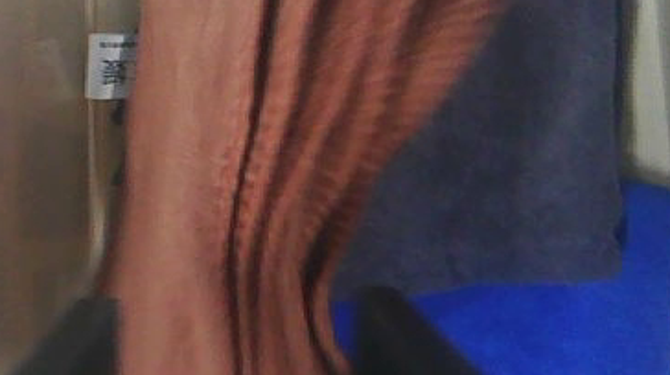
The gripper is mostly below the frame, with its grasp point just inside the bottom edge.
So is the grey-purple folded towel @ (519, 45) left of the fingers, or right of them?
right
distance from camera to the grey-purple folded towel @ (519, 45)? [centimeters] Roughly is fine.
30
